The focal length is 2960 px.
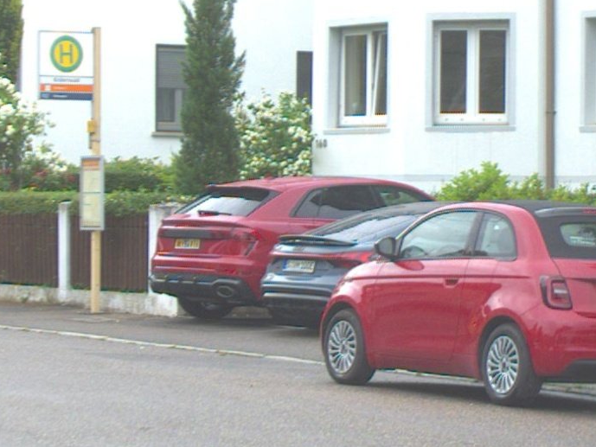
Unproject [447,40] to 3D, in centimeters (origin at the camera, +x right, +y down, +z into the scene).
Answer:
(208, -253, 4132)

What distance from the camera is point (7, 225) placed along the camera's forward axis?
3878 cm

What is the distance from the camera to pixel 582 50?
1613 inches

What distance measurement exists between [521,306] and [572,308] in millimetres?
676

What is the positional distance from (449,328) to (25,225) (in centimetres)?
1663

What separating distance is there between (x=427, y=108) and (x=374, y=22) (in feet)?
7.09

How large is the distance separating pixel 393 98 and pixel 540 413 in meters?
23.6

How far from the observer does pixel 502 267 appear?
72.5 feet

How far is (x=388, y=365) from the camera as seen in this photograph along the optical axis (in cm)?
2358

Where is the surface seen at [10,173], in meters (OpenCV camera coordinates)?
(-3.92, -0.67, 40.35)

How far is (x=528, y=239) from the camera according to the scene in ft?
72.1

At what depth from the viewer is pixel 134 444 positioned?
15.1m

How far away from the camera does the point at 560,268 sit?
2161 cm

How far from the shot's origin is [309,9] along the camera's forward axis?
52174mm

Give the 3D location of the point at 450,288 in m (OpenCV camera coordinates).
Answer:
(1.16, 0.50, 22.73)

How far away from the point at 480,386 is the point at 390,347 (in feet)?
5.90

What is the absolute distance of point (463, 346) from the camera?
891 inches
